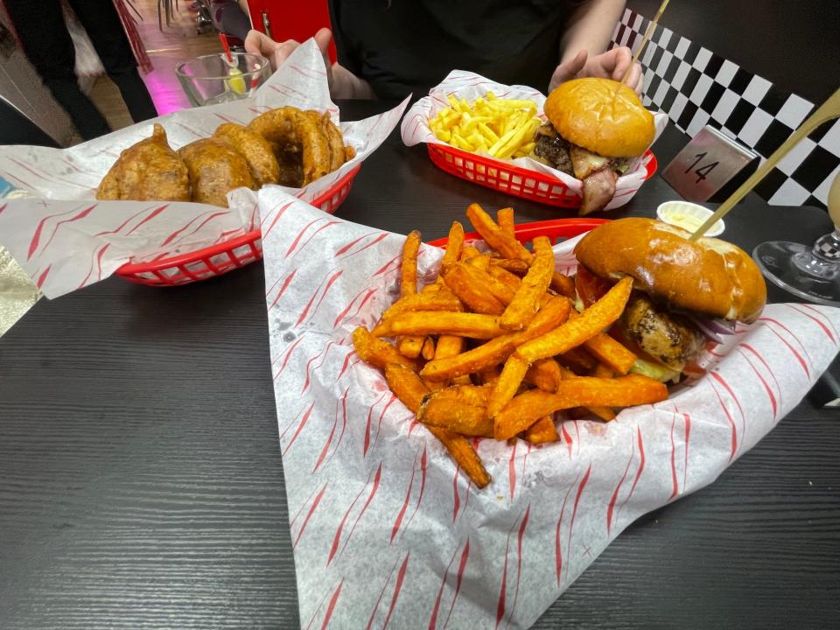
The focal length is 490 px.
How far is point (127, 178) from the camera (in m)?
0.330
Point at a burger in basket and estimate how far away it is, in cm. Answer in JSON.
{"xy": [668, 288], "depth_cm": 24.6}
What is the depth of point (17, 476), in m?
0.253
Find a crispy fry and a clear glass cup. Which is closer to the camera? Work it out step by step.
Crispy fry: at (576, 397), depth ≈ 23.4 cm
Clear glass cup: at (221, 77), depth ≈ 49.9 cm
Depths: 23.4 < 49.9
Answer: crispy fry
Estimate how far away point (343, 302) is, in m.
0.288
